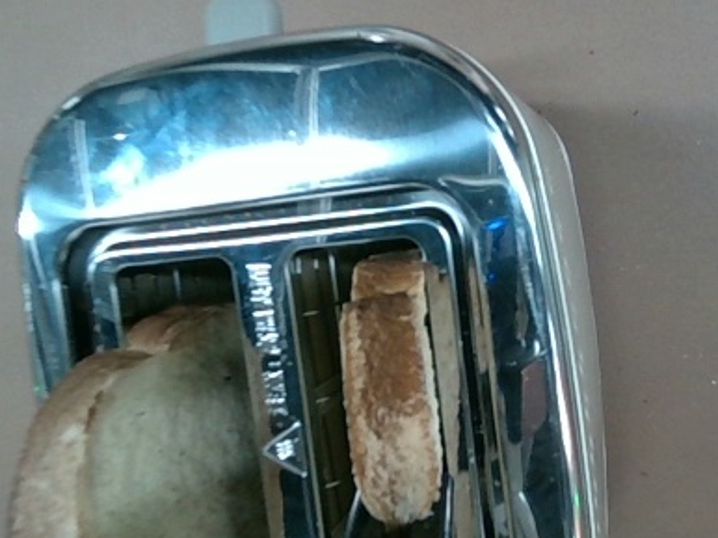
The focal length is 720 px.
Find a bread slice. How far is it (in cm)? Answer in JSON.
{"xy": [138, 477], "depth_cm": 17.1}
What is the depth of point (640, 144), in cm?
34.1
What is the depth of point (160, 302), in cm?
20.1
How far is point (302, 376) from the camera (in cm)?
19.0
